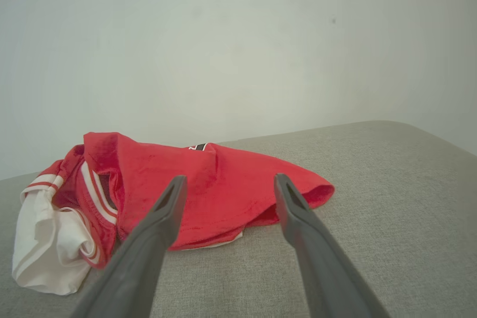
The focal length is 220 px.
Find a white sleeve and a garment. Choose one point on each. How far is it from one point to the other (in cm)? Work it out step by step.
White sleeve: pixel (50, 267), depth ≈ 19.4 cm
Garment: pixel (91, 195), depth ≈ 23.7 cm
Gap across the image ≈ 6.5 cm
Depth gap = 23.7 - 19.4 = 4.3 cm
Total distance = sqrt(gap across the image^2 + depth gap^2) = sqrt(6.5^2 + 4.3^2) = 7.8 cm
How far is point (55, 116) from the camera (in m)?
0.601
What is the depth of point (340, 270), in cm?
6.3
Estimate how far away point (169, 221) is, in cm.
8.6
